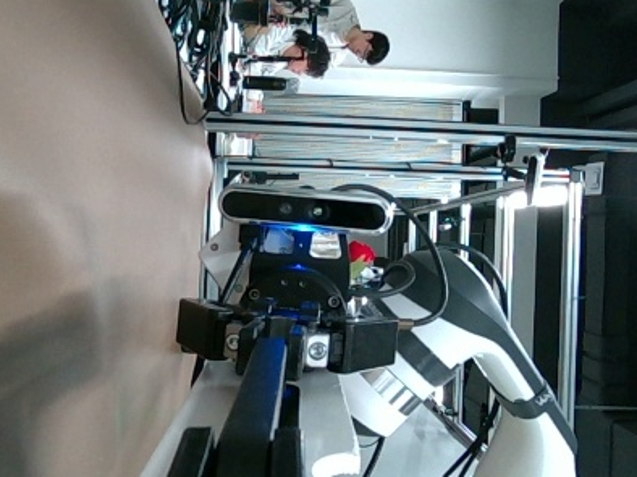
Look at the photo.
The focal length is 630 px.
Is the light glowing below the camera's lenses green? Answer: No, it's blue.
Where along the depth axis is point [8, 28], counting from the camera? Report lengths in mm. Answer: 343
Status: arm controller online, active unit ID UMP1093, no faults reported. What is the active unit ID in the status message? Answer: UMP1093
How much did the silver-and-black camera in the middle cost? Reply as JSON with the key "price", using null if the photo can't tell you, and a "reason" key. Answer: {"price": null, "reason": "The photo doesn't show what the camera cost."}
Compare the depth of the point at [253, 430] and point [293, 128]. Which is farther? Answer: point [293, 128]
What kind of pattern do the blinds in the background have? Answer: Thin parallel lines.
